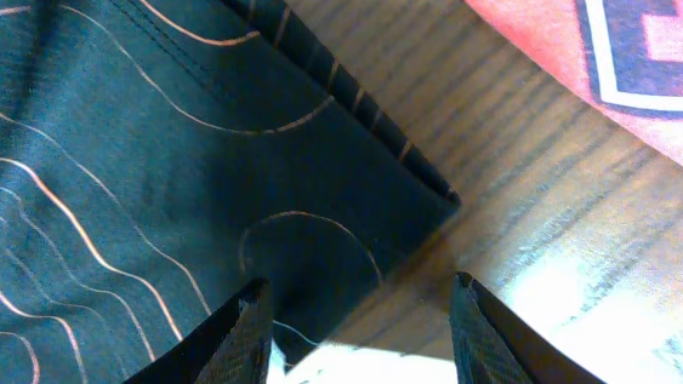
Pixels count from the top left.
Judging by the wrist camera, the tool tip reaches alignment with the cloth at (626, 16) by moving up.
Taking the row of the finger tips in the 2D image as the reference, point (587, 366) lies below it.
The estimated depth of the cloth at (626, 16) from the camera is 7.7 cm.
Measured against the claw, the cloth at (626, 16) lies right.
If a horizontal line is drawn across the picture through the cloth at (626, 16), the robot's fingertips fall below it.
